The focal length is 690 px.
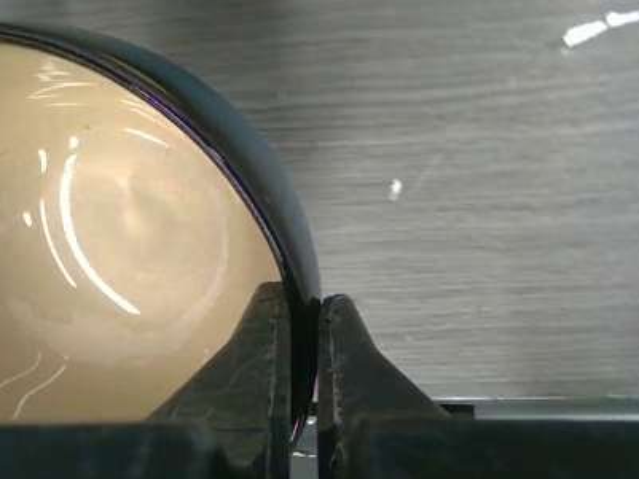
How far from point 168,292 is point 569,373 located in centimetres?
18.0

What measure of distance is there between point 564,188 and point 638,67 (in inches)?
1.89

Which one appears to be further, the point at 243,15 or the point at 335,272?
the point at 335,272

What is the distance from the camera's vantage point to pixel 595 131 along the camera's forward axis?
24.1 cm

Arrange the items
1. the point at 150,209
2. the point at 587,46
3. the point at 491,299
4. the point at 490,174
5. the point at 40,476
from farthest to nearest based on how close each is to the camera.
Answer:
1. the point at 491,299
2. the point at 490,174
3. the point at 587,46
4. the point at 150,209
5. the point at 40,476

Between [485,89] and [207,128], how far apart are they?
5.71 inches

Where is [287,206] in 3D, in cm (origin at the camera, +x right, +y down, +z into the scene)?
(-0.6, -0.6, 13.2)

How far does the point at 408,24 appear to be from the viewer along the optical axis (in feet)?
0.761

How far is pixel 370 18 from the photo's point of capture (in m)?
0.232

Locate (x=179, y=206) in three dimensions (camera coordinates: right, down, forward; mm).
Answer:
(-35, -8, 173)

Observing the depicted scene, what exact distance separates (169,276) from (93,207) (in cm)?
2.6

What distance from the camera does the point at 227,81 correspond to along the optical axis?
24.5cm

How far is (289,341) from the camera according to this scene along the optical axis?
0.111 meters

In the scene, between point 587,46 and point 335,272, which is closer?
point 587,46

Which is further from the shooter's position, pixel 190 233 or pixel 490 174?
pixel 490 174

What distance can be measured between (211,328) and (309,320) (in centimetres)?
5.7

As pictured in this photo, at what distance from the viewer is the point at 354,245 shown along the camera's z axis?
0.878 ft

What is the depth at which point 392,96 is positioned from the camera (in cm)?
24.2

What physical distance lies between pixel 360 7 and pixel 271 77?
0.129 ft

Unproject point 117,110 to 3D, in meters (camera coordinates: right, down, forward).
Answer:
(-0.046, -0.030, 0.158)

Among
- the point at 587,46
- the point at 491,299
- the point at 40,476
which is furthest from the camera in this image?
the point at 491,299

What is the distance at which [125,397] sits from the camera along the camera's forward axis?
179 mm

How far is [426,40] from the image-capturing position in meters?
0.233
